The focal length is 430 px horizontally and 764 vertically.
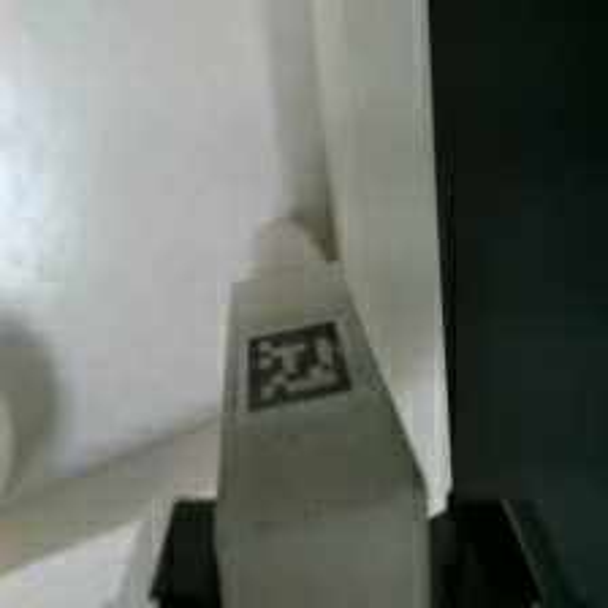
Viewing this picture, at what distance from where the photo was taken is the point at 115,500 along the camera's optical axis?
0.470 ft

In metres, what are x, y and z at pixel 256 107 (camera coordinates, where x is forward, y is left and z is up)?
(0.136, 0.016, 0.034)

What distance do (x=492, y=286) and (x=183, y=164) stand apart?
0.111 meters

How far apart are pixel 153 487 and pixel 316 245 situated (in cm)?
7.0

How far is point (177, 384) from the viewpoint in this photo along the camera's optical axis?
15.3 centimetres

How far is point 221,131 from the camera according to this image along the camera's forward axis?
137 millimetres

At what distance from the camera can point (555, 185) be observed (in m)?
0.152

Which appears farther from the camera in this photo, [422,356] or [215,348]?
[215,348]

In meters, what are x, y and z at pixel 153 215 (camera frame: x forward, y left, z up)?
(0.141, 0.051, 0.015)

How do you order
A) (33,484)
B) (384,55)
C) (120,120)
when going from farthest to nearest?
(33,484), (120,120), (384,55)

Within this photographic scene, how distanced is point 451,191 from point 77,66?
12.2 centimetres

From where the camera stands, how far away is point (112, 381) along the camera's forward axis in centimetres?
15.1

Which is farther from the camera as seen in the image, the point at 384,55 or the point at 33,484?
the point at 33,484

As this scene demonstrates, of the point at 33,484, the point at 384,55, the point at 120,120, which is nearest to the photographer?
the point at 384,55

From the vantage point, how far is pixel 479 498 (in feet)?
0.574

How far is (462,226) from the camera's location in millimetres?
151

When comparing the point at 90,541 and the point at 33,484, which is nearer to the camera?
the point at 90,541

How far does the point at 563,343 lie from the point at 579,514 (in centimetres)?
4.8

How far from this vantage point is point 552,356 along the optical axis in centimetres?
16.5

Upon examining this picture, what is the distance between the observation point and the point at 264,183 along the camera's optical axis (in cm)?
14.1

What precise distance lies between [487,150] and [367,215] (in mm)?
55

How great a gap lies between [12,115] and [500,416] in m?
0.179

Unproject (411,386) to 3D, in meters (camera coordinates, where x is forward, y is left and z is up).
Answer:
(0.130, -0.031, -0.015)
